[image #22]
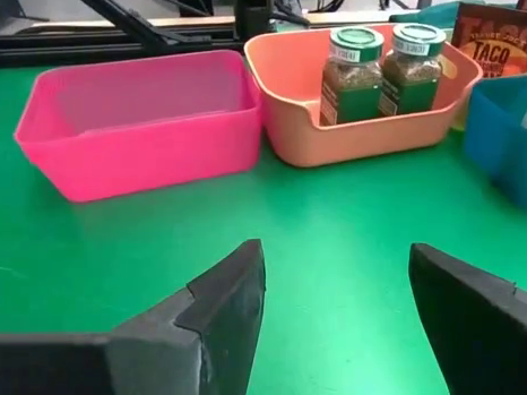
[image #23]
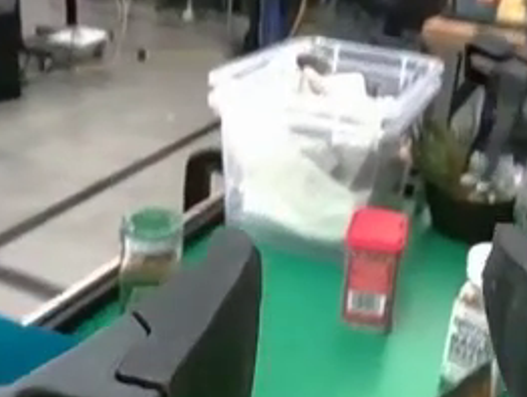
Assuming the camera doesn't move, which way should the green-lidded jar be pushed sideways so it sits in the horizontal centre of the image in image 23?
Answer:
right
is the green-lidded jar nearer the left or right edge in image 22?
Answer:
right
